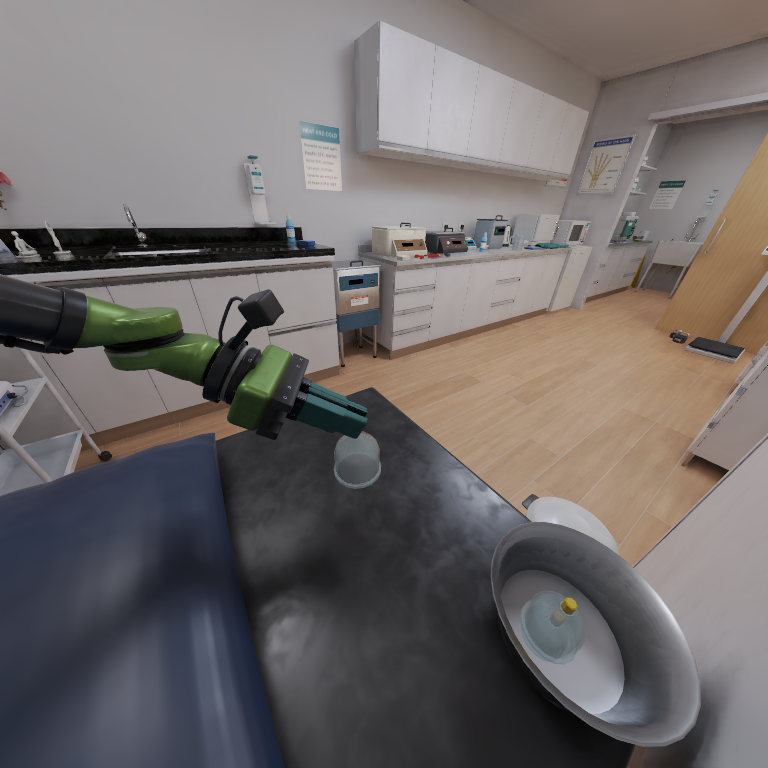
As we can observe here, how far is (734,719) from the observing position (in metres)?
0.20

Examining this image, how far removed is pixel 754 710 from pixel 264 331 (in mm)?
2007

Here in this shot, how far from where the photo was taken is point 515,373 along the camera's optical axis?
2440 millimetres

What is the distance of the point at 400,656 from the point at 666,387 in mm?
3102

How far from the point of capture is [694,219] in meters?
4.77

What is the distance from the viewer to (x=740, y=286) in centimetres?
285.2

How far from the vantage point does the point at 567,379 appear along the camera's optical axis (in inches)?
93.46

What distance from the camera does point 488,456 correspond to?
5.243 feet

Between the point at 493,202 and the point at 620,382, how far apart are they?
7.711 feet

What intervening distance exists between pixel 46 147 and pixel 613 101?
17.137 feet

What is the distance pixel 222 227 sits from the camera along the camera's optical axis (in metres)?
1.88

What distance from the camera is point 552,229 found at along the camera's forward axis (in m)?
3.43

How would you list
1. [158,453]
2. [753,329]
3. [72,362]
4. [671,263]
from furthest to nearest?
1. [671,263]
2. [753,329]
3. [72,362]
4. [158,453]

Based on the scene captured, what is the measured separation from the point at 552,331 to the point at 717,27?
2.66m

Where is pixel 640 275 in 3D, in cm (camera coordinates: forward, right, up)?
(553.0, 514.0, 217.4)

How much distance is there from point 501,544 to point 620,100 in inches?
205.35

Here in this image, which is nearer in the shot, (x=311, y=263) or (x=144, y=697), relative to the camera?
(x=144, y=697)

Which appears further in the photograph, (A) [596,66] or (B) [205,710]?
(A) [596,66]

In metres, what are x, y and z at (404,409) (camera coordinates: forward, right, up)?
(1.957, 0.145, -0.181)

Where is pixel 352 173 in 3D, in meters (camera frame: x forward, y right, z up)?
(2.192, -0.250, 1.672)

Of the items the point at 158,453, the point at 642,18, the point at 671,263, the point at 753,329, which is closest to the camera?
the point at 158,453

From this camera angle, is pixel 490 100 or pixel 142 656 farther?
pixel 490 100

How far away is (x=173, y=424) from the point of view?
1762mm
